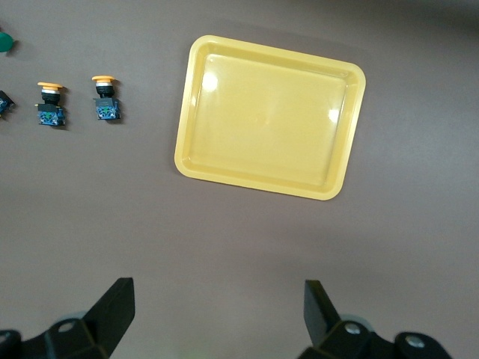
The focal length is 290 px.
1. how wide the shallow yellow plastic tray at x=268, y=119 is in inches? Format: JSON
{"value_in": 13.1}
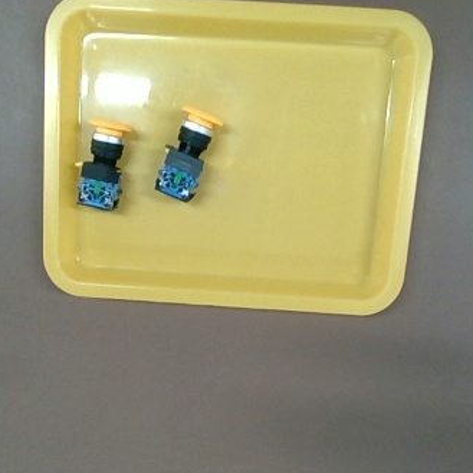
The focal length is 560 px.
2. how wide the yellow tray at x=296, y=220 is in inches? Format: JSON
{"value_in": 13.2}
